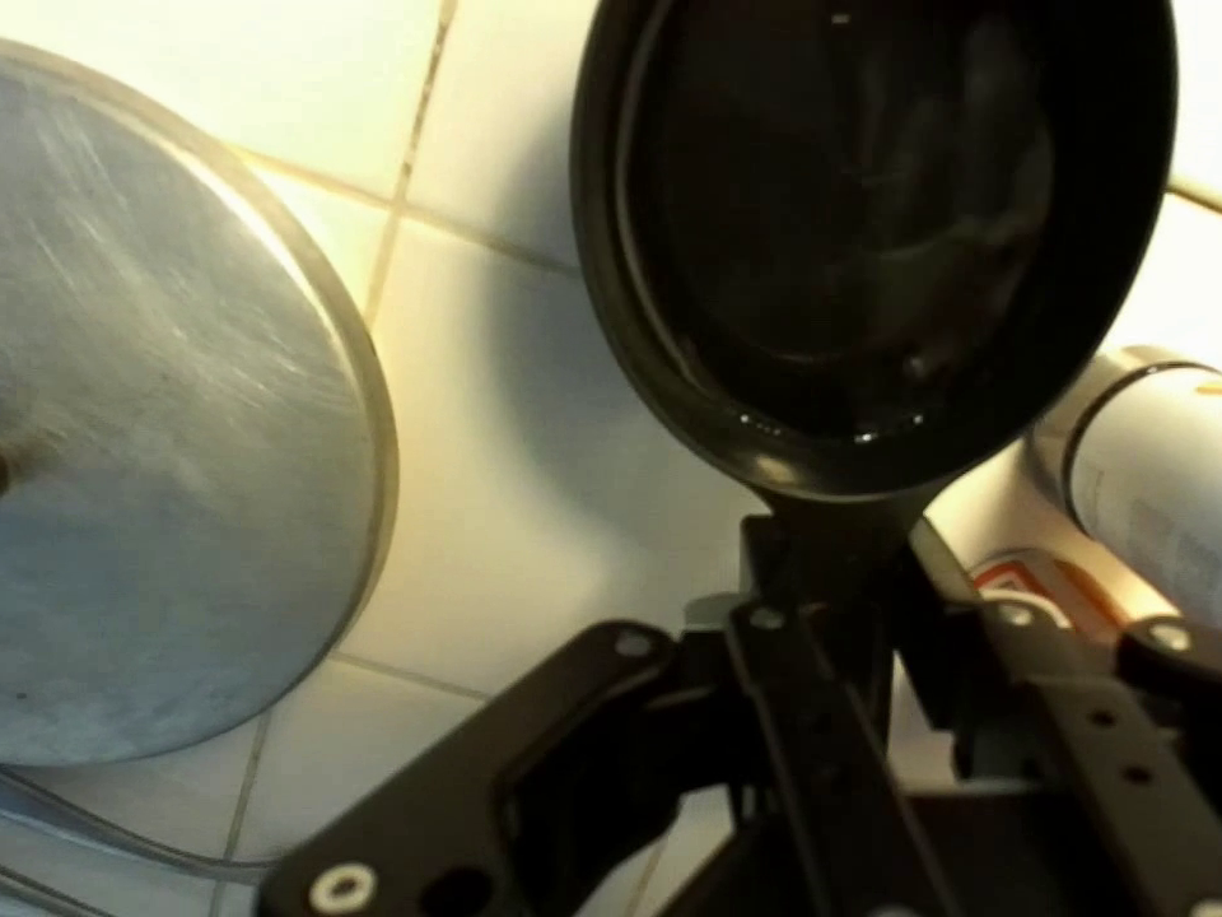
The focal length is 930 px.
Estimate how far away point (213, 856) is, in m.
0.254
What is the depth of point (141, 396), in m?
0.180
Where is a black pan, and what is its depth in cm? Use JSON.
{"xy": [873, 242], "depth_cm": 16.7}
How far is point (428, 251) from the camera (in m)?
0.198
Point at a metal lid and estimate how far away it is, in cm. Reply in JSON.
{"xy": [171, 383], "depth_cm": 18.0}
